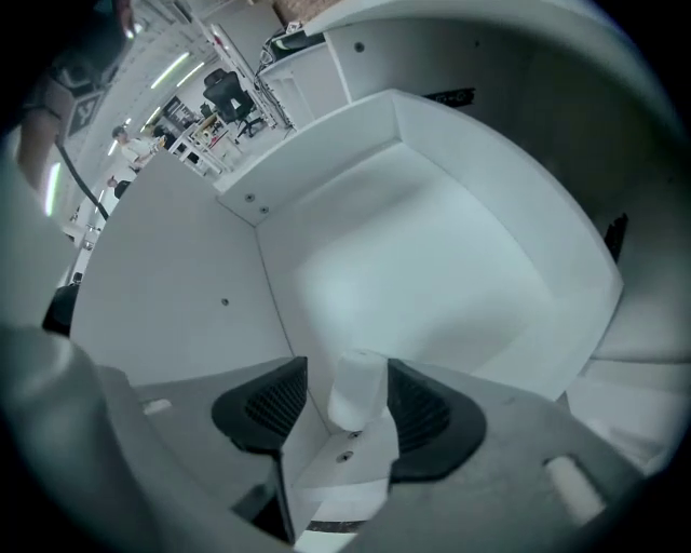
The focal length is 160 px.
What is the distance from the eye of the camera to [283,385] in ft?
0.219

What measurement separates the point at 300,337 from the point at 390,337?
98 millimetres

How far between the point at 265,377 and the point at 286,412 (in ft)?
0.102

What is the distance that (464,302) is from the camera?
14.0 centimetres

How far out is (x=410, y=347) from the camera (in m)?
0.145

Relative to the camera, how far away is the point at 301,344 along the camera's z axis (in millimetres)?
174

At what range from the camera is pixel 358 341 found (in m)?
0.159

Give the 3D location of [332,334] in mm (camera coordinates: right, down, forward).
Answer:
(-15, 61, 168)

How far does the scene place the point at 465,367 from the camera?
127 mm

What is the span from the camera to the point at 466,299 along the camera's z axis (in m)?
0.140

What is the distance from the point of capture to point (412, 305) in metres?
0.154

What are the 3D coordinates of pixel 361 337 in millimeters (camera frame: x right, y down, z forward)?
(15, 62, 160)
